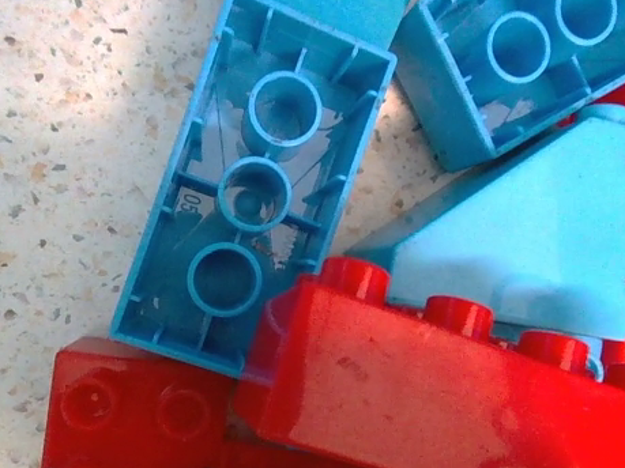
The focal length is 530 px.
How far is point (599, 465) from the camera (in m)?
0.069
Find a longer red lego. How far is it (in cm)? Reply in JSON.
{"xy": [357, 380], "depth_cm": 6.4}
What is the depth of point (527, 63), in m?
0.102
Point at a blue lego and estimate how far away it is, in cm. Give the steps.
Pixel: (290, 90)
Edges: (193, 363), (314, 22)
Span in pixels = sqrt((314 - 193)**2 + (363 - 22)**2) = 362 px
Physical span ~ 6.3 cm
Depth = focal length * physical span / span in pixels = 530 * 6.3 / 362 = 9.2 cm
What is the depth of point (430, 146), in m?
0.120
